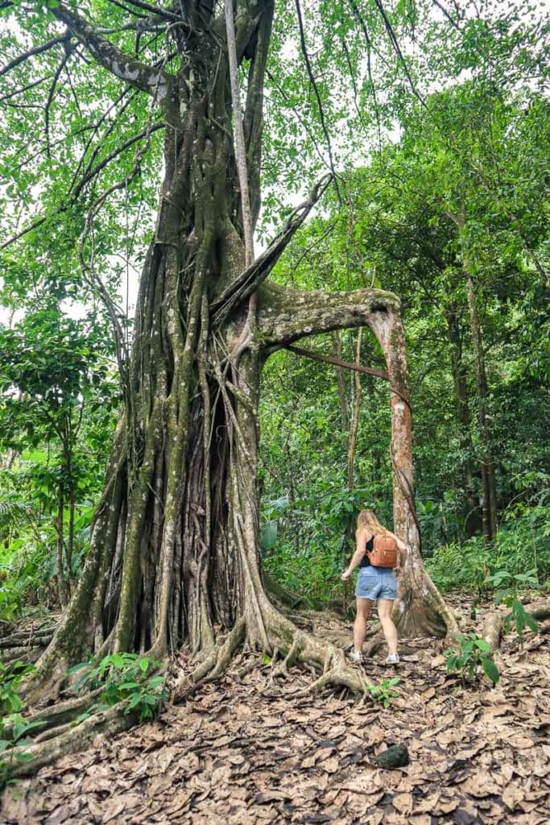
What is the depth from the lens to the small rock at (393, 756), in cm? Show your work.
Opposite edges: (372, 761), (409, 754)
True size across the view ≈ 17.4 cm
Size in pixels = √((409 - 372)² + (761 - 754)²) = 38 px
Focal length ≈ 550 px
Depth = focal length · true size / size in pixels = 550 · 17.4 / 38 = 251.8 cm
